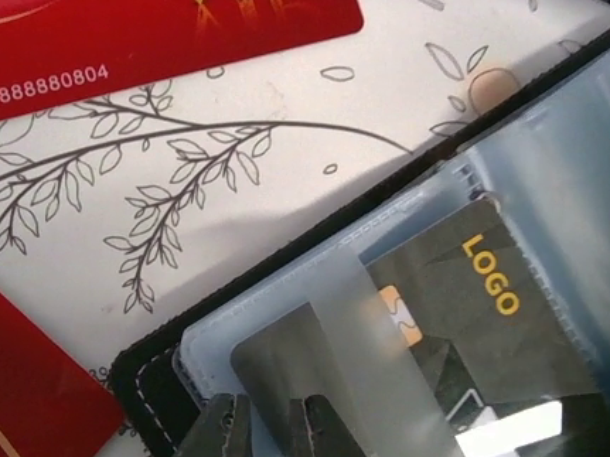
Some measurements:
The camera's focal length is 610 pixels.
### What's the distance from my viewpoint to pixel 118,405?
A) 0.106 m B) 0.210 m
A) 0.106 m

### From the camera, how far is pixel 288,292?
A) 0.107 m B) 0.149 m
A) 0.107 m

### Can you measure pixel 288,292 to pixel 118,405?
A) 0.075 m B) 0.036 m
B) 0.036 m

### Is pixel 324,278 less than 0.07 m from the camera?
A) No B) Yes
A) No

